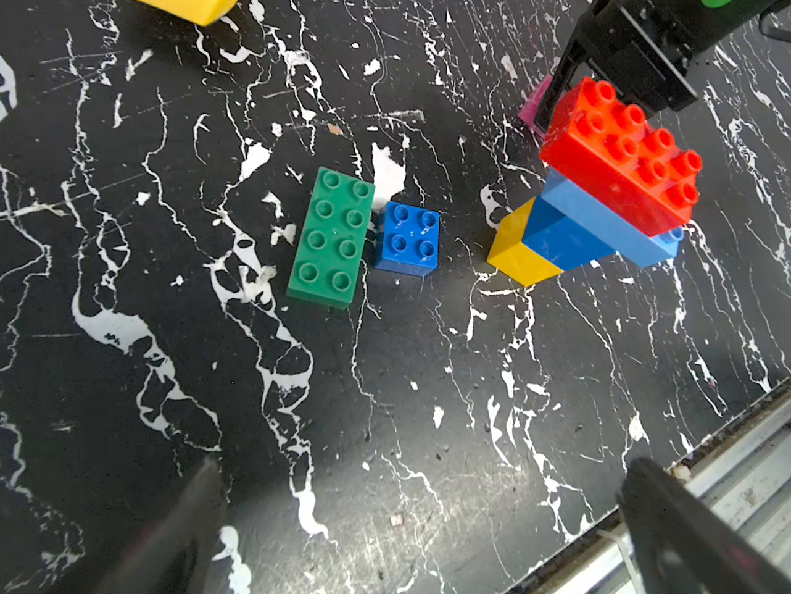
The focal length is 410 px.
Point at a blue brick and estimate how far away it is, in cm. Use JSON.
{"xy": [408, 226], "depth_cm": 22.7}
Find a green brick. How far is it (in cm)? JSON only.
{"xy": [330, 249], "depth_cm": 20.7}
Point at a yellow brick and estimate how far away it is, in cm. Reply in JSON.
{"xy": [511, 254], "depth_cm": 24.2}
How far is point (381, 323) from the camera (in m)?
0.226
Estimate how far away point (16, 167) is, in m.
0.184
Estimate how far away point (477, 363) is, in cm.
24.0
